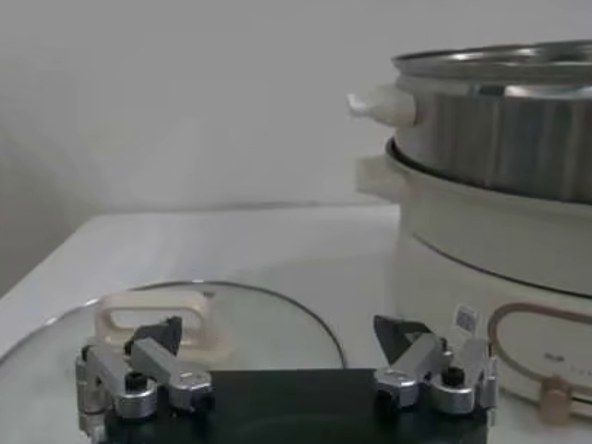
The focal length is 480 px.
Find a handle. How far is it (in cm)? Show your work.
Location: (384, 102)
Edge pixels: (348, 106), (415, 106)
Span in pixels = 415 - 348 = 67 px
True span: about 4.6 cm
Distance = focal length * true span / span in pixels = 480 * 4.6 / 67 = 33.0 cm
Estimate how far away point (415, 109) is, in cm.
33.2
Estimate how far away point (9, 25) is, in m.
0.664
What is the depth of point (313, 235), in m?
0.616
